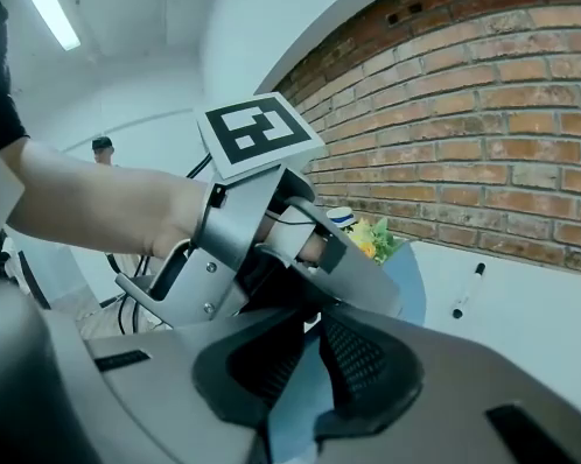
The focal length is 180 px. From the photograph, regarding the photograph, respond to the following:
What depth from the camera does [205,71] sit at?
1576 mm

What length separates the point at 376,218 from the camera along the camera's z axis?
62.3 centimetres

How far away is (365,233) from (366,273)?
233 millimetres

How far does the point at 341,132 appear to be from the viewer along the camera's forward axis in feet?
1.996

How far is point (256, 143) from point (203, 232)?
0.214ft

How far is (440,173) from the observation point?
35.8 cm

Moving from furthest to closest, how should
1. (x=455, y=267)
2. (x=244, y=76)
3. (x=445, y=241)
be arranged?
1. (x=244, y=76)
2. (x=445, y=241)
3. (x=455, y=267)

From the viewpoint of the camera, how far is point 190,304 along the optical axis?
0.111 metres

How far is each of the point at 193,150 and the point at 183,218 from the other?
8.477ft

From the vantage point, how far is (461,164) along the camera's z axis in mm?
300

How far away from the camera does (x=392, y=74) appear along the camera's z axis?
0.342 metres

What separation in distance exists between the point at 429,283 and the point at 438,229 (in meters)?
0.267

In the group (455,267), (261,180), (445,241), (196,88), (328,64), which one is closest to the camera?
(261,180)

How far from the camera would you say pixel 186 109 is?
75.52 inches

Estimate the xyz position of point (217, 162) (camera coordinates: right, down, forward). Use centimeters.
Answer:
(-4.6, -4.2, 10.3)

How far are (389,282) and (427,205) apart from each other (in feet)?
1.537

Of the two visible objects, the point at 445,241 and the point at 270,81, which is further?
the point at 270,81

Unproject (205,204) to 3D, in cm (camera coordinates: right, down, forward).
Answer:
(-5.0, -1.6, 10.1)

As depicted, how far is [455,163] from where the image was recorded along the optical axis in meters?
0.312

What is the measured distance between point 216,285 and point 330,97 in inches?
29.80

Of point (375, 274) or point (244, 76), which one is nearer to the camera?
point (375, 274)

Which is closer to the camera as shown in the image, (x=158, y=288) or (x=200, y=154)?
(x=158, y=288)

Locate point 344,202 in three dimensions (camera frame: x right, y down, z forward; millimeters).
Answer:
(238, -131, 746)
